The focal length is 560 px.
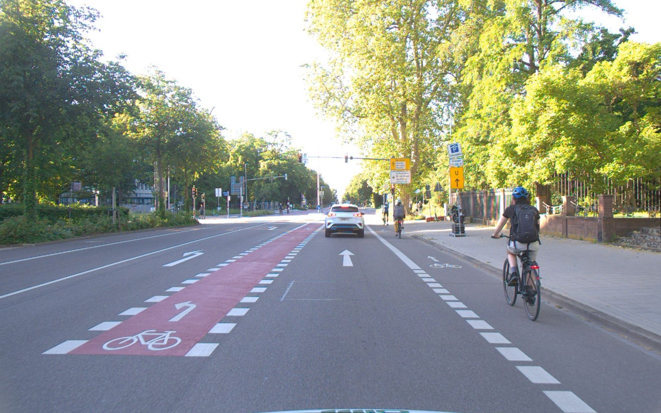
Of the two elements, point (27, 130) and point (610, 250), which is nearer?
point (610, 250)

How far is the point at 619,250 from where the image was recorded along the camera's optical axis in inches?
579

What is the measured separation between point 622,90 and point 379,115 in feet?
102

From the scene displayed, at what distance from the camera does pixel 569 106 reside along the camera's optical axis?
65.1ft

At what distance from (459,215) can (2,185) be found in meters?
28.7

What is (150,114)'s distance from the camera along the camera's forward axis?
39.8 meters

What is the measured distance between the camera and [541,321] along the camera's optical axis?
7.25 metres

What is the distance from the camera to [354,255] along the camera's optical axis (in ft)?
53.1

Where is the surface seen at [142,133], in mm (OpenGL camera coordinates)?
(-14300, 4925, -41081)

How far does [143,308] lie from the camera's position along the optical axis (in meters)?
7.99

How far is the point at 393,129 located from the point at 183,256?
132 ft

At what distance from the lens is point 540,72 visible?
66.7 ft

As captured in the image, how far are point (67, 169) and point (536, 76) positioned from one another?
32.2m

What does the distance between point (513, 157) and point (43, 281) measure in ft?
61.9

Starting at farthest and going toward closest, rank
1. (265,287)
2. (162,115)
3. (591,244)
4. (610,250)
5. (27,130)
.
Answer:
(162,115) → (27,130) → (591,244) → (610,250) → (265,287)

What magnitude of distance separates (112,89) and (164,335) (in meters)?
20.7

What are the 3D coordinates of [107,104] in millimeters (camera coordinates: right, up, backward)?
(-10067, 4171, -24536)

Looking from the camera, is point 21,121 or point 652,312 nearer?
point 652,312

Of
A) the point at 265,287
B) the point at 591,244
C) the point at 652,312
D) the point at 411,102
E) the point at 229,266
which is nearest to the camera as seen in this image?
the point at 652,312

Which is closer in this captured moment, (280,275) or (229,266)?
(280,275)

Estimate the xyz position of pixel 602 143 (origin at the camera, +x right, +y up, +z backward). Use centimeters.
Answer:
(1096, 234, -2284)

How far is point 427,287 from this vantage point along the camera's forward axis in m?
10.1

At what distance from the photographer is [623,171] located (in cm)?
2034
